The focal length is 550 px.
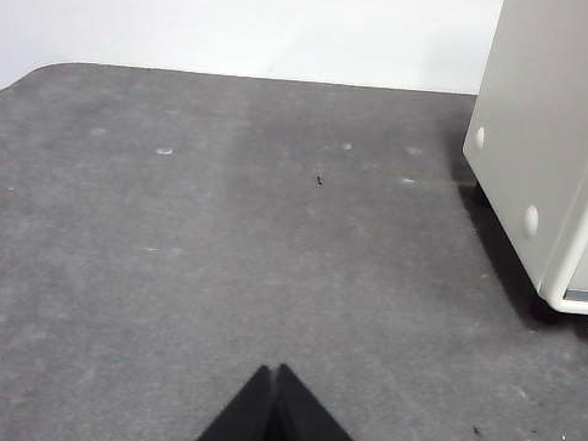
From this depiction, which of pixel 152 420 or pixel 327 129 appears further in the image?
pixel 327 129

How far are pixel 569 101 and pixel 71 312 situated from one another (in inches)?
11.68

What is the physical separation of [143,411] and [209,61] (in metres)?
0.547

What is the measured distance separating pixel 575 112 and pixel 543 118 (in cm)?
3.6

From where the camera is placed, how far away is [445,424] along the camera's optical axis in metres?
0.265

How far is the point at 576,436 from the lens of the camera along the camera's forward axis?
0.872 ft

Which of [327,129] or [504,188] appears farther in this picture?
[327,129]

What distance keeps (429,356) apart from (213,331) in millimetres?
121

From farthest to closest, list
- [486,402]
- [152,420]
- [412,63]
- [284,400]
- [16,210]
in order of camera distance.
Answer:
[412,63], [16,210], [486,402], [152,420], [284,400]

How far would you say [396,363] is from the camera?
297mm

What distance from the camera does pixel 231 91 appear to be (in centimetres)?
67.7

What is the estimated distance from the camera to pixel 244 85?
70.0 cm

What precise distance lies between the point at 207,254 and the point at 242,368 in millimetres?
108

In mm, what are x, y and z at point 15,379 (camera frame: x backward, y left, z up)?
(-266, 138, -79)

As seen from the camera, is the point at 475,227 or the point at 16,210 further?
the point at 475,227

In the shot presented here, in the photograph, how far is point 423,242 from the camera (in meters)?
0.408

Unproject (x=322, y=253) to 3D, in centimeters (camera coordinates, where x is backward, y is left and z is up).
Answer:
(-38.5, -2.0, -2.3)

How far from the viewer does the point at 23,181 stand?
1.448ft

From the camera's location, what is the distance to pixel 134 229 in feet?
1.292

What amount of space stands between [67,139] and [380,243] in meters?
0.315

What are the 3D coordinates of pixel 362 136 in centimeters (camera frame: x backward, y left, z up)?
(-58.0, -7.1, 8.7)

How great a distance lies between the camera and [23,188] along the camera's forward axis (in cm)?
43.1

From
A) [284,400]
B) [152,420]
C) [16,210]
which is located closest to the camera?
[284,400]
